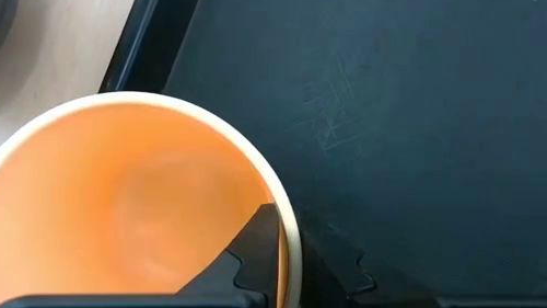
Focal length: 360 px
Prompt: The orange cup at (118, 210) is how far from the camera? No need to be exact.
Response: 136mm

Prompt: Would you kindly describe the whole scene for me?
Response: A cup with an orange interior and a pale rim is seen from above at the lower left, with dark gripper fingers at its edge. Beside it is a dark, flat surface with some light scratches and a raised black edge. A pale surface shows in the upper left corner.

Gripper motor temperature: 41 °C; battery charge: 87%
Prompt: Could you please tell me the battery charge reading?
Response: The battery charge is 87%.

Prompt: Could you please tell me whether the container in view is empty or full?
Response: It looks empty.

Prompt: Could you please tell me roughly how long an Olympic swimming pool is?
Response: An Olympic swimming pool is 50 metres long.

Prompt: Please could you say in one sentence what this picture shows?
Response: It shows a close view of an orange cup with a pale rim at a dark gripper, over a scratched dark surface.

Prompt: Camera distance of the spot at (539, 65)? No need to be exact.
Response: 214mm

